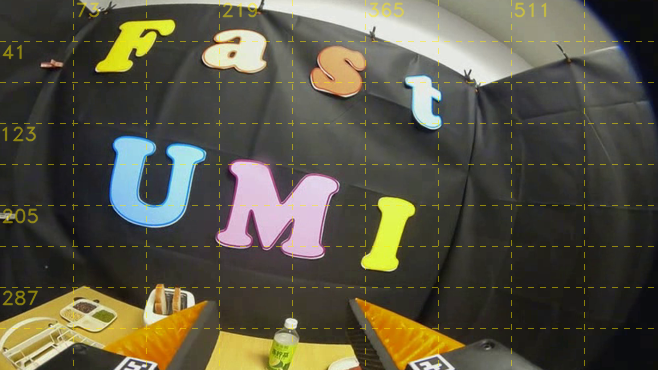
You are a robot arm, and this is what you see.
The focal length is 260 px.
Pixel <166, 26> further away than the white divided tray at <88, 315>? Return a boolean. true
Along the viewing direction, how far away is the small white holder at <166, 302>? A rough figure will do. It's about 493 millimeters away.
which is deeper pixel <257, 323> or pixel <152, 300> My answer is pixel <257, 323>.
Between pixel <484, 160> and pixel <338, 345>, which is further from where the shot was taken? Pixel <484, 160> is further.
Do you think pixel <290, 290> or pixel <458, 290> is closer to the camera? Pixel <290, 290> sits closer.
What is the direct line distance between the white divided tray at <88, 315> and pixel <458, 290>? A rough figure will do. Around 1336 millimeters.
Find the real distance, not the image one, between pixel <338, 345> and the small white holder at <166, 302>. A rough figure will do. Roughly 565 millimeters.
